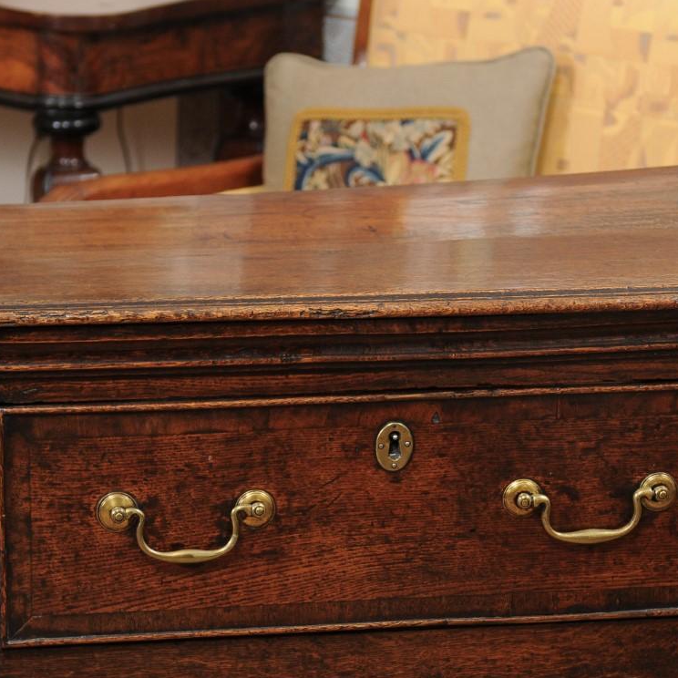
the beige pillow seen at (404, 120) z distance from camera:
320.6 cm.
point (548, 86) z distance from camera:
318.0 cm.
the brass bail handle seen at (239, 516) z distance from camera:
218.7 cm.
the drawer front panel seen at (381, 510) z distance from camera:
219.9 cm.
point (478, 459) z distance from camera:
220.2 cm.
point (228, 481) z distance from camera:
218.3 cm.
